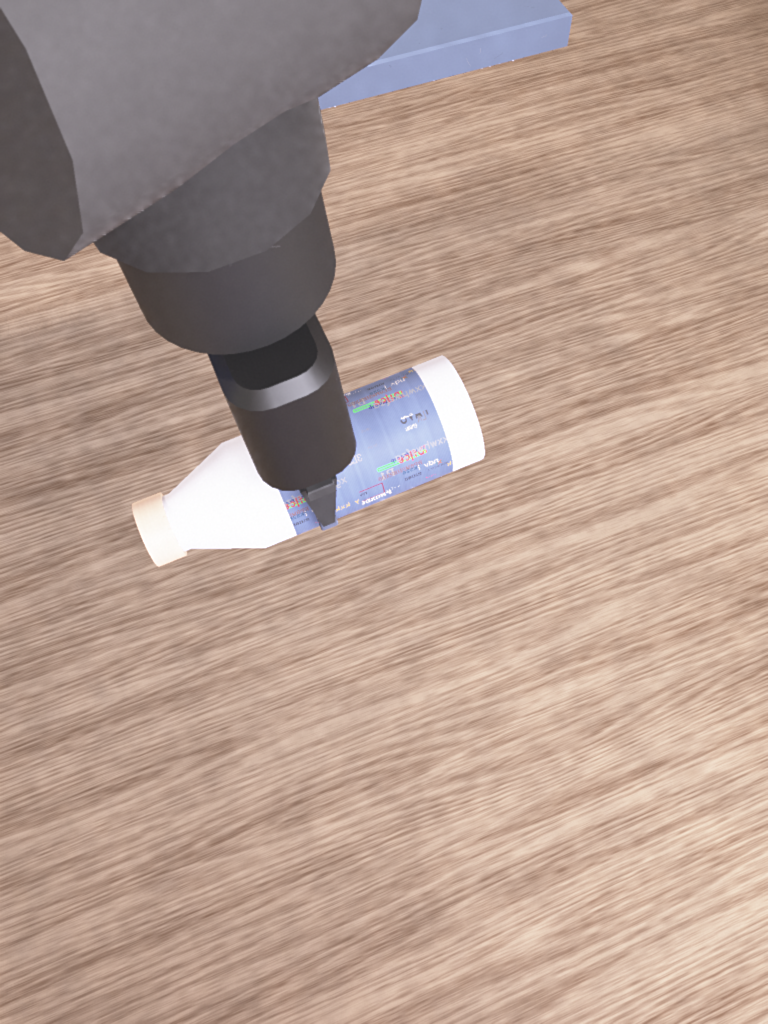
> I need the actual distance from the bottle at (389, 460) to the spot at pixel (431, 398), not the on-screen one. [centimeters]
It's about 3.2 cm.
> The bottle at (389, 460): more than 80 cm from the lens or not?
no
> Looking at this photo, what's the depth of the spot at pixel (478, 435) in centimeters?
45.5 cm.
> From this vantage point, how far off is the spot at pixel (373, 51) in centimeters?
It's 27.9 cm away.
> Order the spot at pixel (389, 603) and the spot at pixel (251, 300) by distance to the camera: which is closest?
The spot at pixel (251, 300) is nearer.
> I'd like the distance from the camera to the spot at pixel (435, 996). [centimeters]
Close to 110.8 cm.
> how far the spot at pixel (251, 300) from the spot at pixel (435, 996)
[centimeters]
About 98.1 cm, straight-line.
